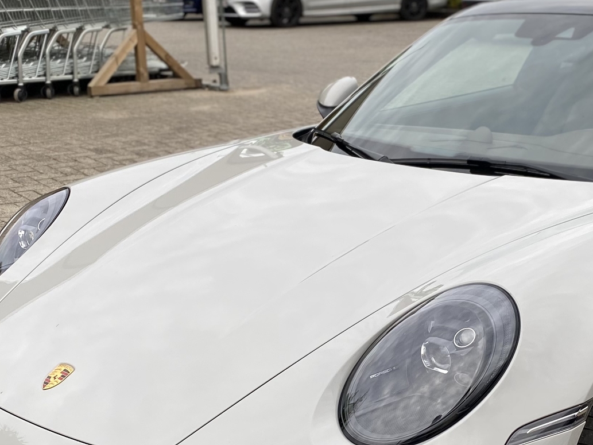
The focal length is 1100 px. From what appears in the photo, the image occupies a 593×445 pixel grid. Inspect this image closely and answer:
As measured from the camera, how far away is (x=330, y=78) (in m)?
12.5

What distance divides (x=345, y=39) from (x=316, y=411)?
51.7 ft

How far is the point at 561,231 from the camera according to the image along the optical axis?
2.54m

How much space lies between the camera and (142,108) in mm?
10654

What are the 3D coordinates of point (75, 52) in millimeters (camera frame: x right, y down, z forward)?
(-2185, -1697, 11533)

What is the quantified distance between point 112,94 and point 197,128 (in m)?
2.38

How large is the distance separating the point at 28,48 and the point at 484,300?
9575mm

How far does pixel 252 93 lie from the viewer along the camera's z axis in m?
11.5

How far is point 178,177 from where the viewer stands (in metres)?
3.40

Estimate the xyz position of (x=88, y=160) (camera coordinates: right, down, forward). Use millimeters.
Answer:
(-1468, -438, 8184)

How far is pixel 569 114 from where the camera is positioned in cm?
316

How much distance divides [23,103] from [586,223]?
9119mm

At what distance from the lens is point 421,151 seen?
3208 mm

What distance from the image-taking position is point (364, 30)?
1930 cm

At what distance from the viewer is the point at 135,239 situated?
294 cm

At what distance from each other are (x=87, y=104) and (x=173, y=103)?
0.82m

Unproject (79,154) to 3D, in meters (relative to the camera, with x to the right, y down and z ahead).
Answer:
(-1.57, -0.50, 8.42)
